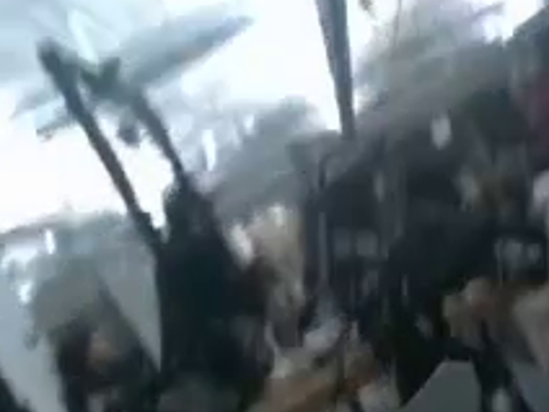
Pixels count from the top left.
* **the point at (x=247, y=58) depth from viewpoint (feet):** 13.7
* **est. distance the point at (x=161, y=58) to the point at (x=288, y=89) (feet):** 2.0
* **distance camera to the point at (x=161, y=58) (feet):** 13.5
